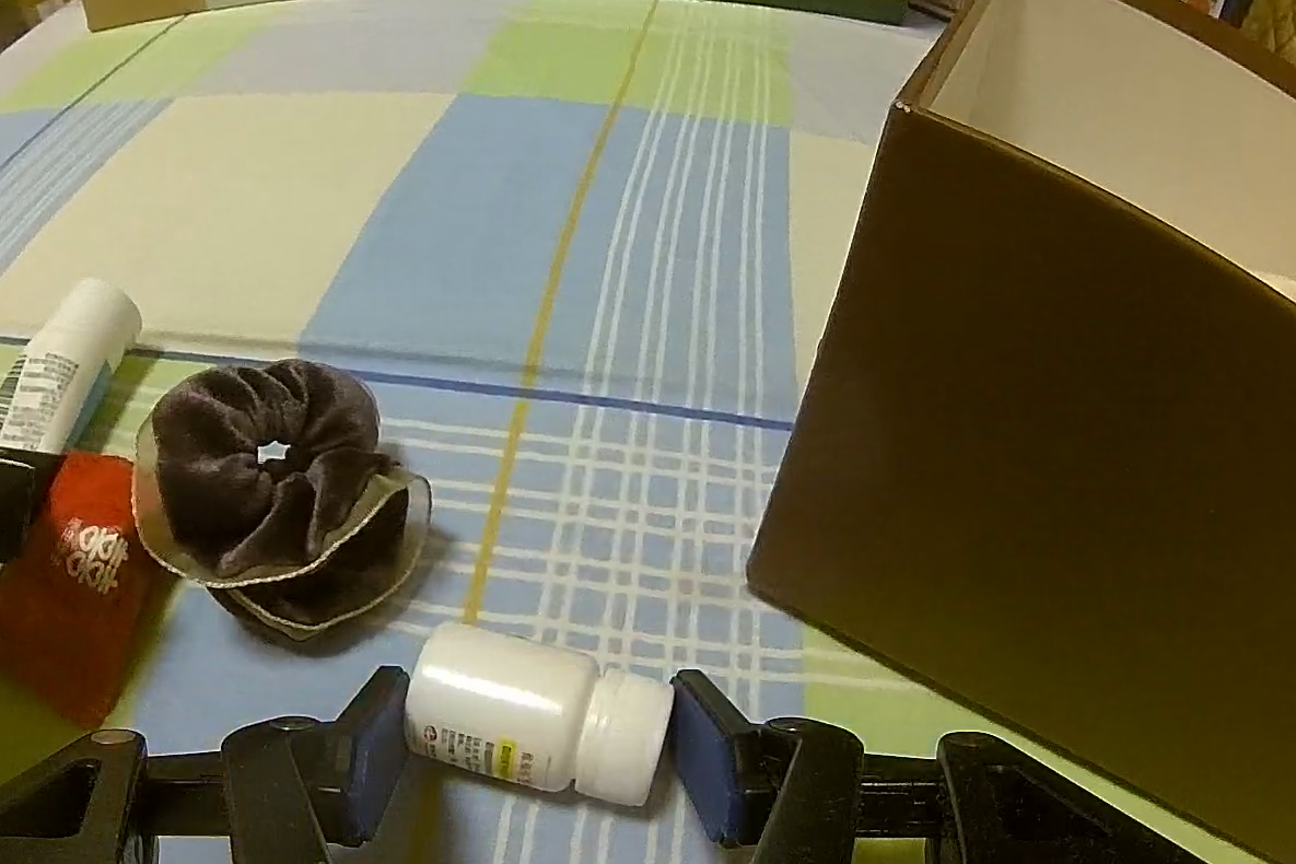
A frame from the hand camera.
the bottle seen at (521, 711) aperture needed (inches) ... 1
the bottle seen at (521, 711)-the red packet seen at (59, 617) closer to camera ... bottle
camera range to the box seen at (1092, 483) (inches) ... 4
